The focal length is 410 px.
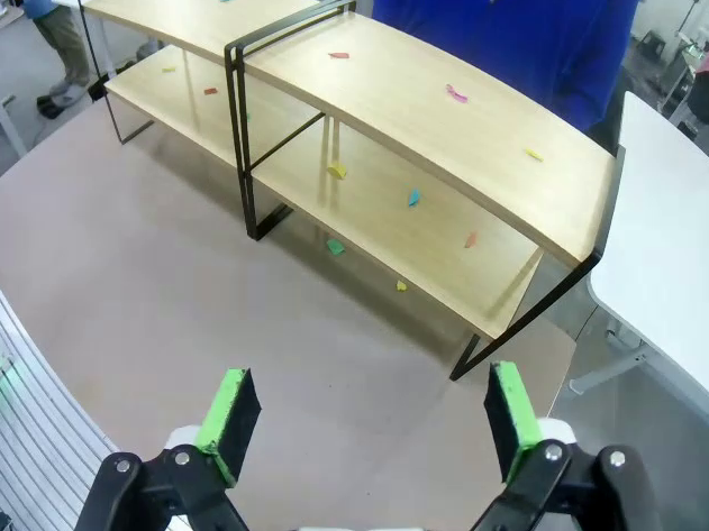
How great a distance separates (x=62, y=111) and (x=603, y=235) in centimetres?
250.5

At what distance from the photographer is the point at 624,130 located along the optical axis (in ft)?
3.206

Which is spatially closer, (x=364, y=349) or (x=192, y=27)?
(x=192, y=27)

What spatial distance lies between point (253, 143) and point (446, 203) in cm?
29.7

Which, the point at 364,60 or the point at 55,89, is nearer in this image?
the point at 364,60

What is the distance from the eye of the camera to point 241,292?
0.627 meters

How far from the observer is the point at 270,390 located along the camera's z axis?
55.5cm

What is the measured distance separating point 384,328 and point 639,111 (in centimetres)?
121.2

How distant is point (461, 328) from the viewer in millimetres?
644

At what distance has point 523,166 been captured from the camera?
1.175ft

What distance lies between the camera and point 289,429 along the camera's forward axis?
1.741ft

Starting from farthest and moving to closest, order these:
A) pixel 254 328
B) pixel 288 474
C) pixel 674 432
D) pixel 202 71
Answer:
pixel 674 432
pixel 202 71
pixel 254 328
pixel 288 474

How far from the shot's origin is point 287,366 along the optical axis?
576 millimetres

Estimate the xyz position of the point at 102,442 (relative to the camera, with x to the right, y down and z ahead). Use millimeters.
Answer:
(-450, 315, 578)

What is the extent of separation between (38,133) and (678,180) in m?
2.849

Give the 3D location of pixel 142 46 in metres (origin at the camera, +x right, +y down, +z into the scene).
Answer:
(-1.048, -1.090, 1.612)

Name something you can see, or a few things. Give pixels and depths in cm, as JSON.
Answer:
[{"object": "shelves", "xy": [389, 91], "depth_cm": 38.7}]

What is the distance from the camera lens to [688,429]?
4.600 ft
